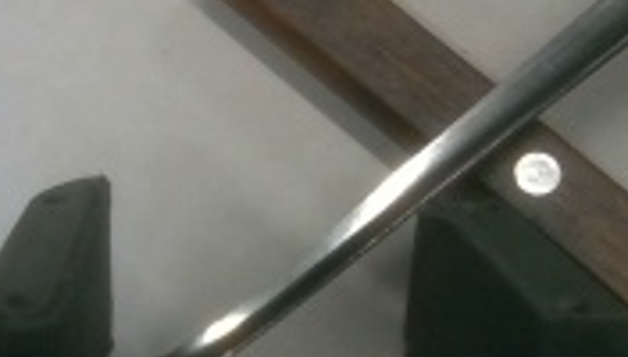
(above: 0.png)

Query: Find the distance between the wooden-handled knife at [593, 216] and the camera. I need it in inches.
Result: I'd say 4.2 inches.
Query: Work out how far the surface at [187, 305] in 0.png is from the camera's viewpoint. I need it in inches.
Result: Looks like 4.5 inches.
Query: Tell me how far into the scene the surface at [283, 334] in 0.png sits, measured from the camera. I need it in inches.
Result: The surface at [283, 334] in 0.png sits about 4.4 inches away.
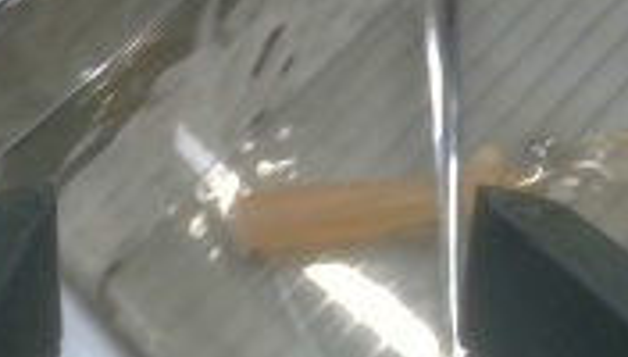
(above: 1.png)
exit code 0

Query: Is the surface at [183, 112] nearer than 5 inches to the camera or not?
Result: No
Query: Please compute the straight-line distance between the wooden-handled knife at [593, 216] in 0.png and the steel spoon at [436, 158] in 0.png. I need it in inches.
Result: Around 0.9 inches.
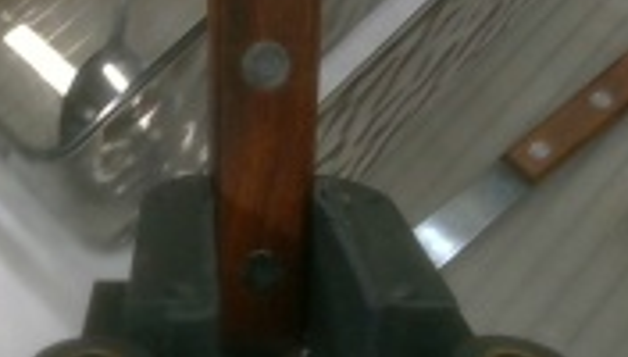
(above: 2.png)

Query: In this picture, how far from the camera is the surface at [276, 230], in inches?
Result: I'd estimate 3.4 inches.
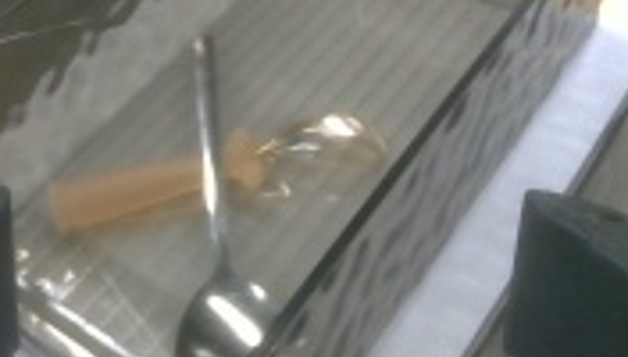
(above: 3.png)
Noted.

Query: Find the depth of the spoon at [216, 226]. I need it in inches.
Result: Its depth is about 10.8 inches.
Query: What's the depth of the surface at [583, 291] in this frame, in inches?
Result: That's 3.5 inches.
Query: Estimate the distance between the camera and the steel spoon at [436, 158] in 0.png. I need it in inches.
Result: 3.9 inches, roughly.
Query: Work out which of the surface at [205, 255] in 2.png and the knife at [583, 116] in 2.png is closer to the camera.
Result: The surface at [205, 255] in 2.png is closer to the camera.
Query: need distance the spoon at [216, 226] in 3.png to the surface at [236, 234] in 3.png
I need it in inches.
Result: It's about 0.5 inches.
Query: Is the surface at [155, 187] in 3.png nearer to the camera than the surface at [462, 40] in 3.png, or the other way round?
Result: That's the surface at [155, 187] in 3.png.
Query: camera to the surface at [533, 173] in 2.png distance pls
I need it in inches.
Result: Depth: 10.1 inches.
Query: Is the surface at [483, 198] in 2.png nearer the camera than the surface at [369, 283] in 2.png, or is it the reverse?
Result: The surface at [369, 283] in 2.png is nearer.
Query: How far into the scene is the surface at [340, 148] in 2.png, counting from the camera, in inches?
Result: 8.5 inches from the camera.
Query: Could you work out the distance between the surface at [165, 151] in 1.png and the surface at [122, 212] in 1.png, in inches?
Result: About 1.0 inches.
